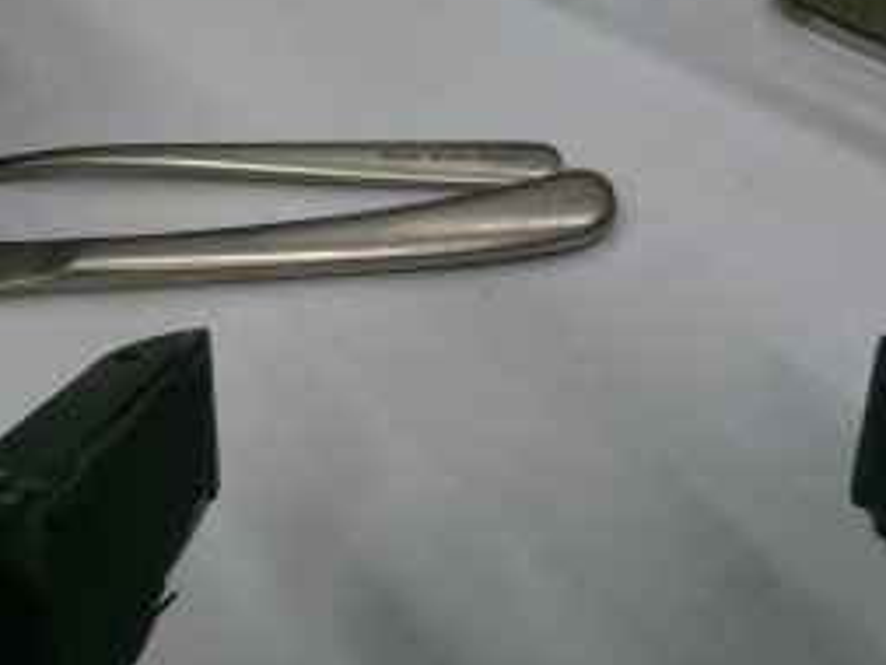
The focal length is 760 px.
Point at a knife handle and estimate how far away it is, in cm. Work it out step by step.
Pixel: (527, 218)
Endpoints: (39, 284), (615, 205)
Size in the image = √((615 − 39)² + (284 − 205)²) = 581 px
Real size ≈ 11.4 cm
Distance = focal length × real size ÷ size in the image = 760 × 11.4 ÷ 581 = 14.9 cm
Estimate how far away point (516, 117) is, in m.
0.172
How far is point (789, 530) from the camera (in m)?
0.114
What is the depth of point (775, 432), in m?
0.123
